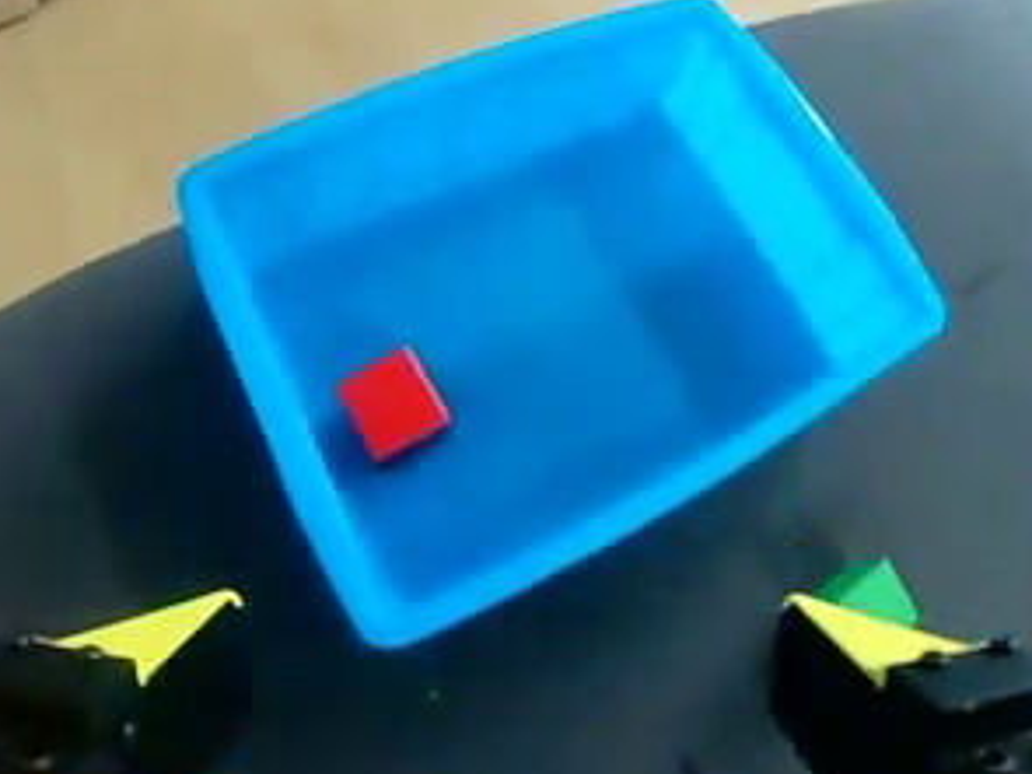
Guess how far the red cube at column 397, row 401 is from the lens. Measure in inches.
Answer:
9.6 in
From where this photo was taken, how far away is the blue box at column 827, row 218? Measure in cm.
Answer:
26.9 cm
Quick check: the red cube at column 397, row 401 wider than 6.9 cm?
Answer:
Nope
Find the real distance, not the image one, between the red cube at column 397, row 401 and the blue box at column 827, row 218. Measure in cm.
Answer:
17.8 cm
